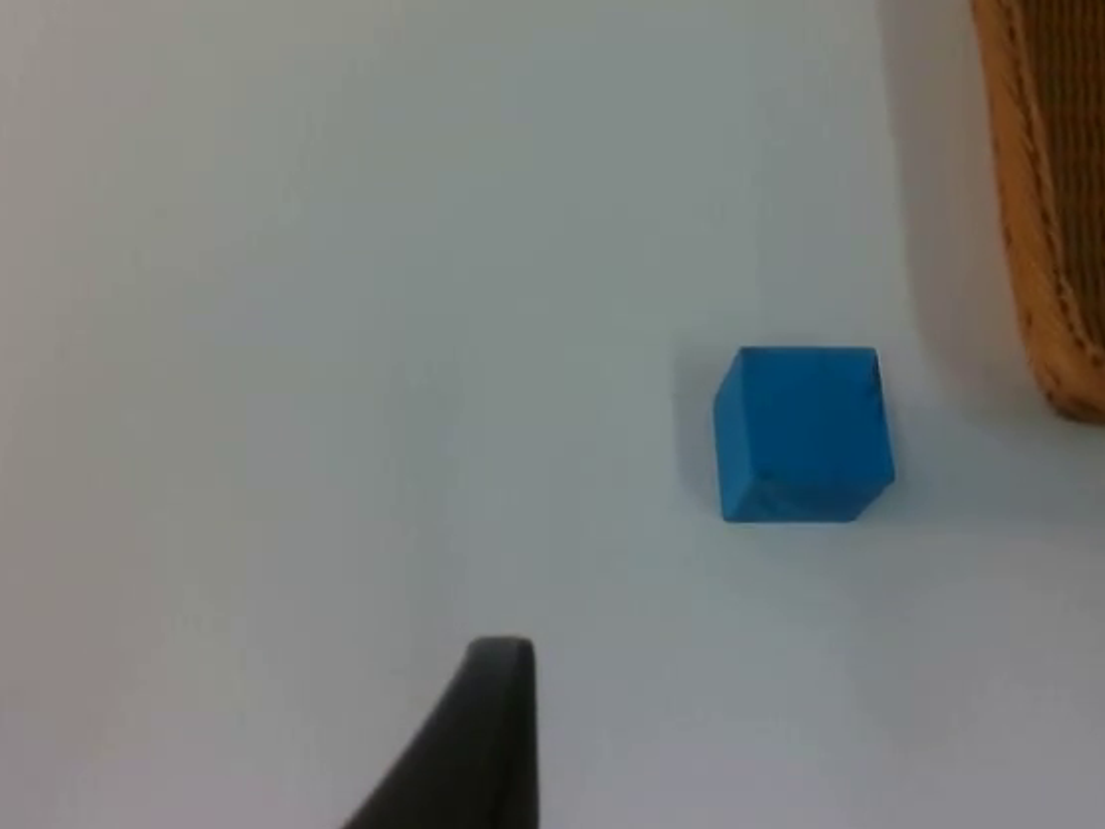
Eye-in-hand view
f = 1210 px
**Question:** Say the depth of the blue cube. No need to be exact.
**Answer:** 41 cm

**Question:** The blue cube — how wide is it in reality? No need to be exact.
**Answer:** 6 cm

